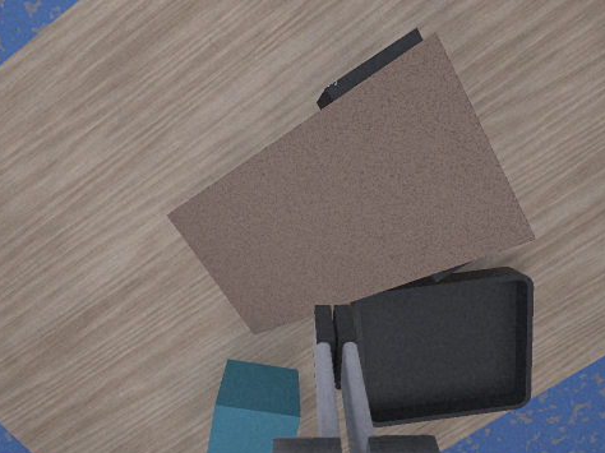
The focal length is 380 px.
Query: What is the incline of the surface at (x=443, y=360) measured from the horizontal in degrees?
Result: 0
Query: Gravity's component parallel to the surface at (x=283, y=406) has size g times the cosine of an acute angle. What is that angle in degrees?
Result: 0
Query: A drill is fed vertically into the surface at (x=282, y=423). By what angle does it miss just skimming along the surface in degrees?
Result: 90
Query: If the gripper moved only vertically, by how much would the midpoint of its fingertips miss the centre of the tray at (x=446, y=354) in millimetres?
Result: 120
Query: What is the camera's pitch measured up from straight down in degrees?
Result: 11
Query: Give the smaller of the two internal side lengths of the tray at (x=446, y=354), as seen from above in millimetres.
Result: 95
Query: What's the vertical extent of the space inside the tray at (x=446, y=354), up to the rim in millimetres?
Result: 13
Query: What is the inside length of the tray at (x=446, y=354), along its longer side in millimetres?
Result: 112
